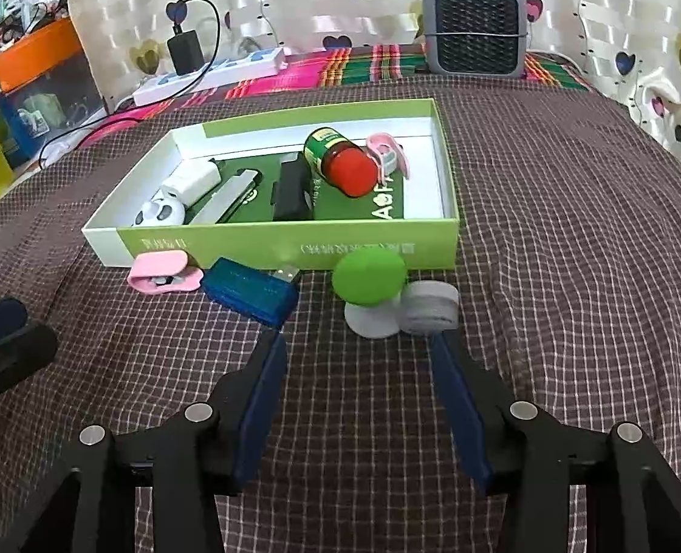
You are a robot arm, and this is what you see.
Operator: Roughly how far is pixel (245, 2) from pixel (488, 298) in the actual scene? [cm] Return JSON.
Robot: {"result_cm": 57.3}
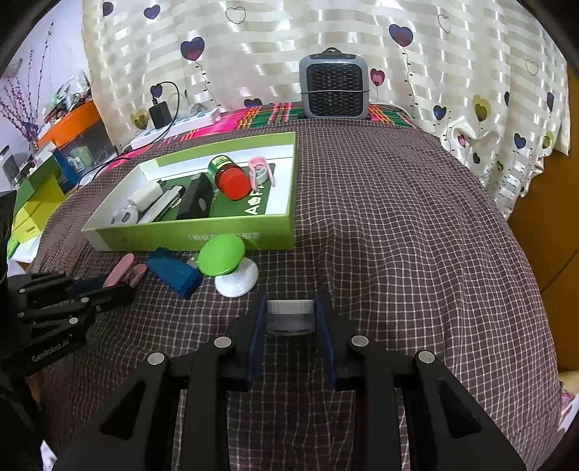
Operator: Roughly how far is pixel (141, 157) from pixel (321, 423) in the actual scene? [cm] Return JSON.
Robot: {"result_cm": 47.5}
